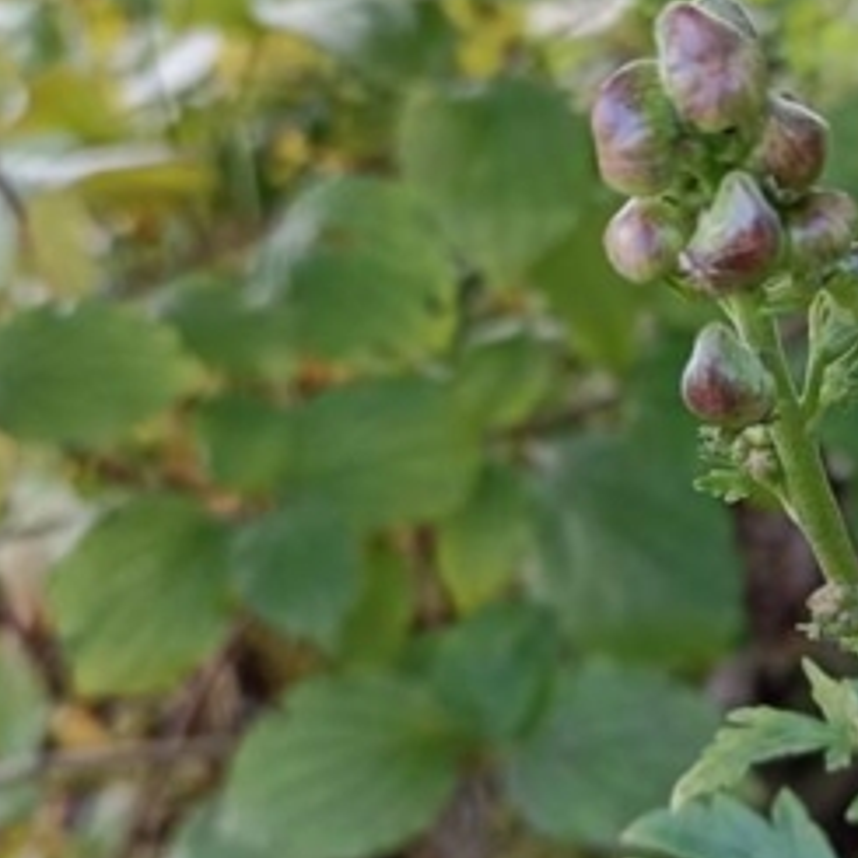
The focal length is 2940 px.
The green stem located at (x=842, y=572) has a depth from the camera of 35.5 centimetres.
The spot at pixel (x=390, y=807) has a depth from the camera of 55.3 centimetres.
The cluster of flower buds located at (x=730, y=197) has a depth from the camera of 33.1 centimetres.
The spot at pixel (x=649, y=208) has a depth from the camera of 34.1 centimetres.
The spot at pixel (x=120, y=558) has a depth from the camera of 55.6 centimetres.
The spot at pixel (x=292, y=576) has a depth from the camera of 54.9 centimetres.
